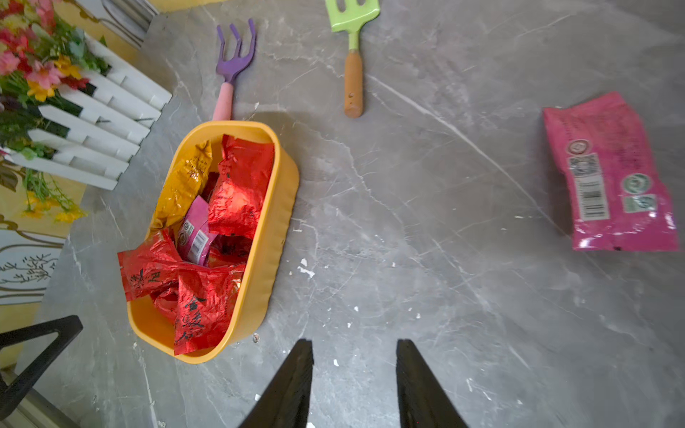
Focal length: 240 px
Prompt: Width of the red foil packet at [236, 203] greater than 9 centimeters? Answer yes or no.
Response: No.

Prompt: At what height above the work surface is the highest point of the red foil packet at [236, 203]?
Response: 9.3 centimeters.

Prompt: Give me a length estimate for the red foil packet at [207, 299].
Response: 7.8 centimeters.

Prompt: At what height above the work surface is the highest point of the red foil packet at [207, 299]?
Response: 9.8 centimeters.

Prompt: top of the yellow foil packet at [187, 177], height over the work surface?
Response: 8.8 centimeters.

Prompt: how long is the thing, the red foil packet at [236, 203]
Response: 9.4 centimeters.

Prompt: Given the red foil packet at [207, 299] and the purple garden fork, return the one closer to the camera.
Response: The red foil packet.

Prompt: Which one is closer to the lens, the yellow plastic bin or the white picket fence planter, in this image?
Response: The yellow plastic bin.

